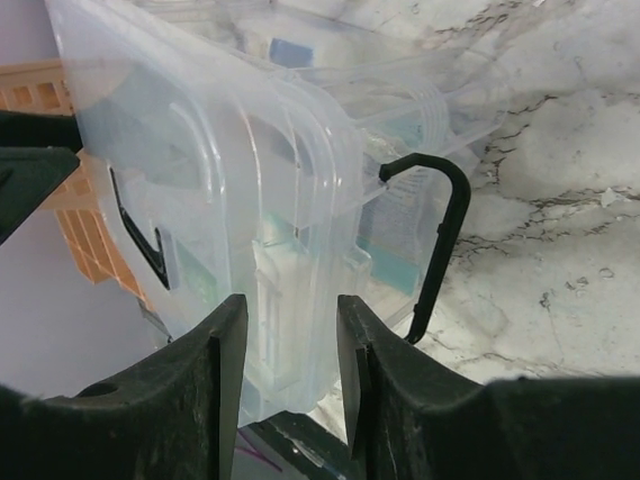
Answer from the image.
Give the depth of the spot at pixel column 508, row 177 relative to the camera. -> 22.6 cm
Estimate the distance from the camera to the spot at pixel column 151, row 210. -> 24.3 cm
depth of the spot at pixel column 461, row 427 -> 4.3 cm
Need the closer of the spot at pixel column 302, row 360 and the spot at pixel column 224, row 134 to the camera. -> the spot at pixel column 224, row 134
Would you say the spot at pixel column 476, row 265 lies more than 20 cm from where the camera is? -> yes
In this picture, how far from the camera is the spot at pixel column 133, row 355? -> 89.1 cm
Work out how far the spot at pixel column 476, row 265 is from the spot at pixel column 461, row 427. -> 23.1 cm
